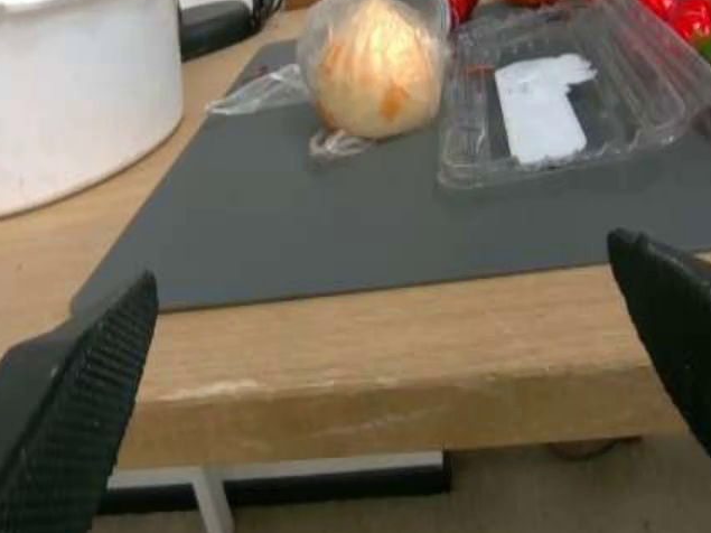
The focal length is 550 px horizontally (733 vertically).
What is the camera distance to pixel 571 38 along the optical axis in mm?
357

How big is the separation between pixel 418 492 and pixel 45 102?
0.956 metres

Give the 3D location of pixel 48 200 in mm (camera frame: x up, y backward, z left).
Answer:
(30, -322, 187)

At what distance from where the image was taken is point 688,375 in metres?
0.097

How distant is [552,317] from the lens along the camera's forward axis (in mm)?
177

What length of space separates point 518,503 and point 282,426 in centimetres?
99.2

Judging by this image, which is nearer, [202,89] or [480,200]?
[480,200]

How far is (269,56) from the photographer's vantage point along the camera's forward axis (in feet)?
1.697

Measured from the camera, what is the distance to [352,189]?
0.267m

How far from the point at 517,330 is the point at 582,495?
100.4 cm

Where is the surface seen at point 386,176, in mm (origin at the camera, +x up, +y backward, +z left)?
(34, -272, -15)

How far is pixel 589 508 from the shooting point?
1.035m

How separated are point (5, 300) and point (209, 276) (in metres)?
0.103

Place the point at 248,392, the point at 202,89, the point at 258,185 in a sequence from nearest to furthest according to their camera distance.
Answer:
the point at 248,392 < the point at 258,185 < the point at 202,89

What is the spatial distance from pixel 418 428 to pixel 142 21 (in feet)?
0.867

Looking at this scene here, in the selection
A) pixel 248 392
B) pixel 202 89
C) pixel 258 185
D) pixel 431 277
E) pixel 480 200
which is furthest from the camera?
pixel 202 89

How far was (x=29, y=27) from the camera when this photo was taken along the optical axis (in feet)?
0.904

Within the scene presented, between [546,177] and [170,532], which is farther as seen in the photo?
[170,532]

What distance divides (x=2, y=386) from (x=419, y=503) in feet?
3.548

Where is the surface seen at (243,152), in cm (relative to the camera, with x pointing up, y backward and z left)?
(5.2, -32.9, 6.8)

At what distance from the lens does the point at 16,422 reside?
0.239ft

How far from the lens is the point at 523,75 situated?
33.4 centimetres

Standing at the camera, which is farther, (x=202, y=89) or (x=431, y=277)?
(x=202, y=89)
